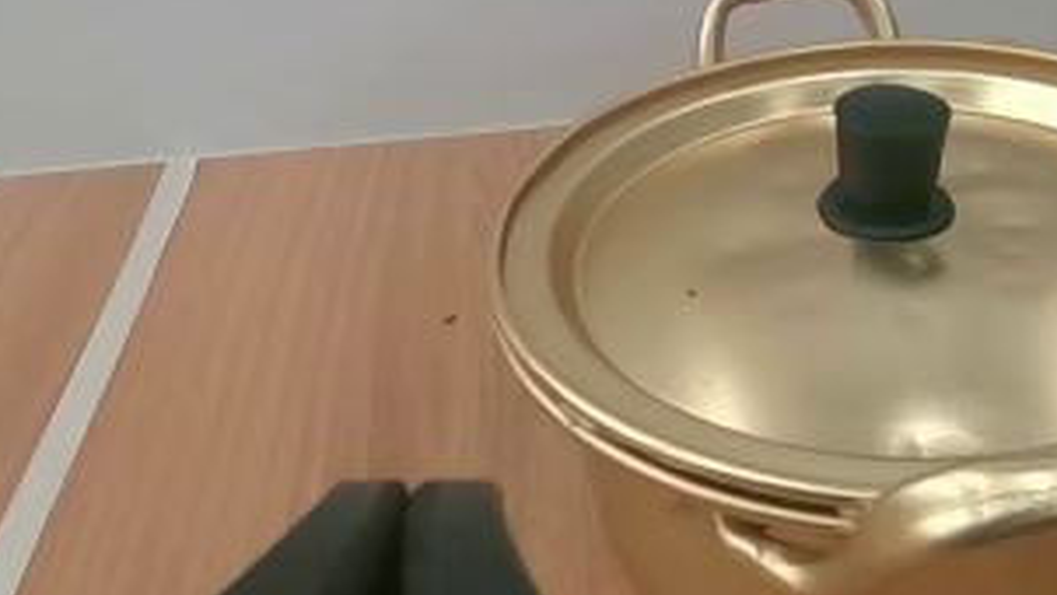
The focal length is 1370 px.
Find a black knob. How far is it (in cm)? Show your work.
Location: (890, 201)
Edges: (887, 85), (887, 239)
Size in the image = 239 − 85 = 154 px
Real size ≈ 3.1 cm
Distance from the camera = focal length × real size ÷ size in the image = 1370 × 3.1 ÷ 154 = 27.6 cm
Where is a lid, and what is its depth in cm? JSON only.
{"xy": [820, 271], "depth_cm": 26.3}
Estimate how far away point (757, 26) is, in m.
0.477
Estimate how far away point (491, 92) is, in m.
0.490
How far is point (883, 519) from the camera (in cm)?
20.8
